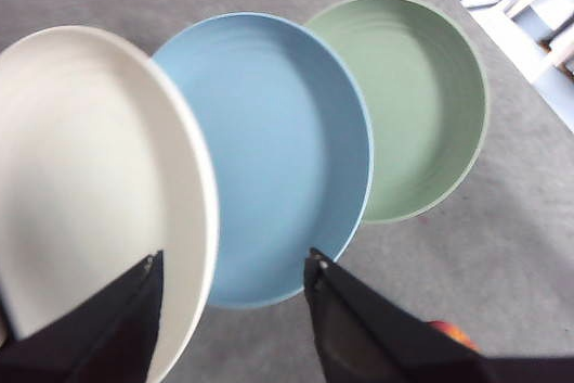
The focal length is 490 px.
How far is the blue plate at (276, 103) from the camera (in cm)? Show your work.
Real size ≈ 17.7 cm
Opposite edges: (244, 13), (302, 270)
Apparent size = sqrt((302 - 244)^2 + (270 - 13)^2) = 263 px
Depth = focal length * real size / apparent size = 490 * 17.7 / 263 = 33.0 cm
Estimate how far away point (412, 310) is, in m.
0.481
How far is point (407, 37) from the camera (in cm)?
43.2
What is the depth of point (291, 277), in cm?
31.7
